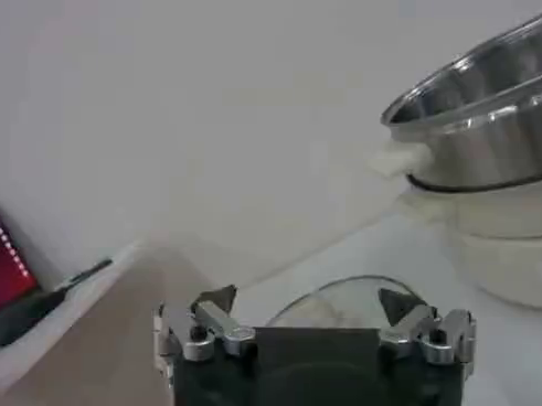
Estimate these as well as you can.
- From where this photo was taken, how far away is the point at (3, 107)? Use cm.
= 68.5
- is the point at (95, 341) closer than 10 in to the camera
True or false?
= false
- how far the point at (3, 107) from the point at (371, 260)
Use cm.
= 71.0
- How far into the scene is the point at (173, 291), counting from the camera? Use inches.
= 31.3
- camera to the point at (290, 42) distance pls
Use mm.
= 611
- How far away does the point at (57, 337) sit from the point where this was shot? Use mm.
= 458
